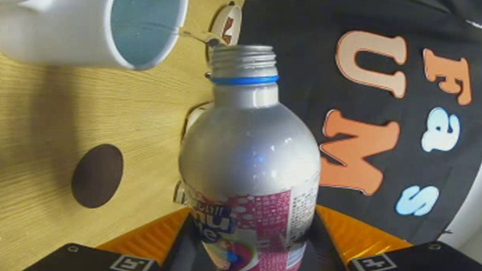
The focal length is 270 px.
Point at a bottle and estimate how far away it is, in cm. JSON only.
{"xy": [249, 170], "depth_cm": 9.1}
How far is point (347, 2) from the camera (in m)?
0.888
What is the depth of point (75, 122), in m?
0.232
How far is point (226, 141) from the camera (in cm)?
9.6
